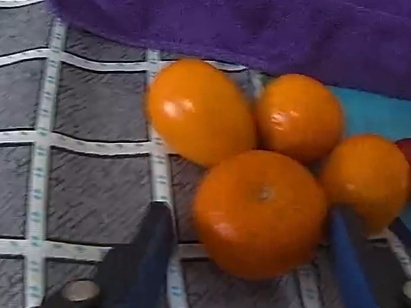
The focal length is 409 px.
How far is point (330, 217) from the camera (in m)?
0.12
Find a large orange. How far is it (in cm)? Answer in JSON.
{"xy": [259, 212], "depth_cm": 10.5}
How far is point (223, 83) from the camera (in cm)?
13.5
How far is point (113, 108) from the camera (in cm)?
14.8
